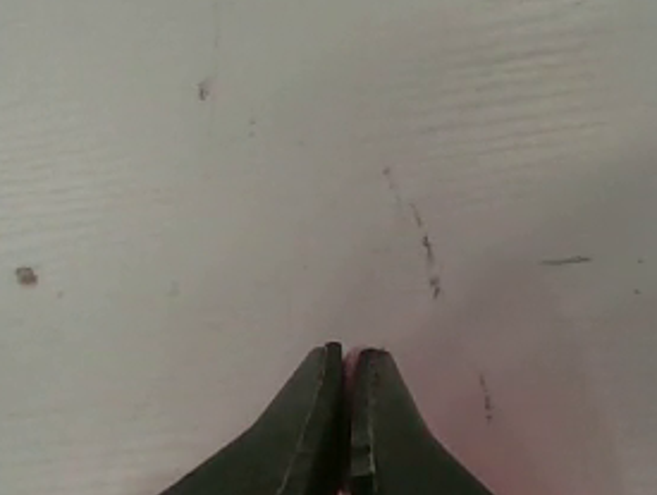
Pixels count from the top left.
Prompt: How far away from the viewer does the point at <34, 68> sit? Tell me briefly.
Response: Looks like 247 mm.

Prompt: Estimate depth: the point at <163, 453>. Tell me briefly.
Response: Maybe 253 mm.

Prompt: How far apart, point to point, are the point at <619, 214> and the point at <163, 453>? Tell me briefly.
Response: roughly 135 mm

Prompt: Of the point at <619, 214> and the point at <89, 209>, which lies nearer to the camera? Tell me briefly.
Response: The point at <619, 214>.

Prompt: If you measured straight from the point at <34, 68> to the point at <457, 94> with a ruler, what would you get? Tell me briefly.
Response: Roughly 111 mm in a straight line.

